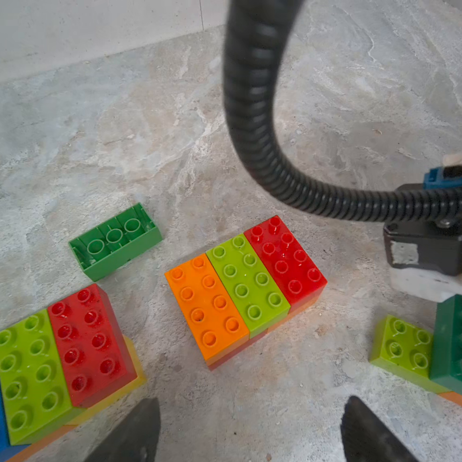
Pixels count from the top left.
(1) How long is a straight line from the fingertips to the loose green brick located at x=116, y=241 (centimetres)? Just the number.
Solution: 17.1
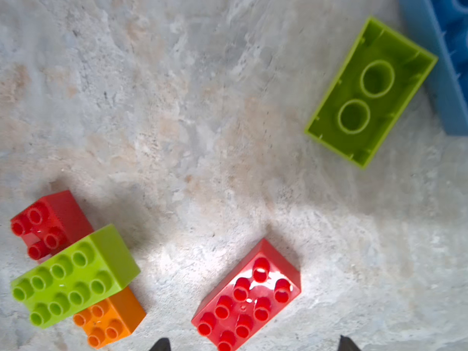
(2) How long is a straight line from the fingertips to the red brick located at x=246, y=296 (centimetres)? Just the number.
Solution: 4.5
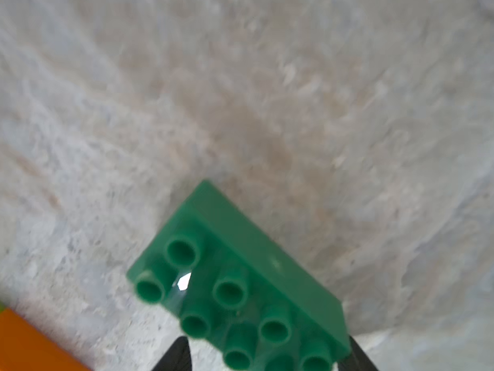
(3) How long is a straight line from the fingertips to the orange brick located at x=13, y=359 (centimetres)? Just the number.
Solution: 10.6
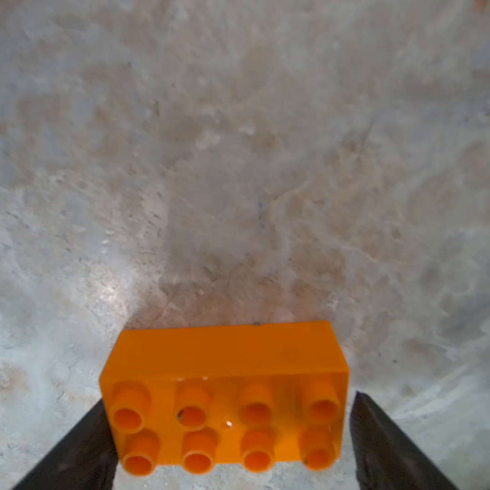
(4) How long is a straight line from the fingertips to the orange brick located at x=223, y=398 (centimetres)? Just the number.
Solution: 1.9
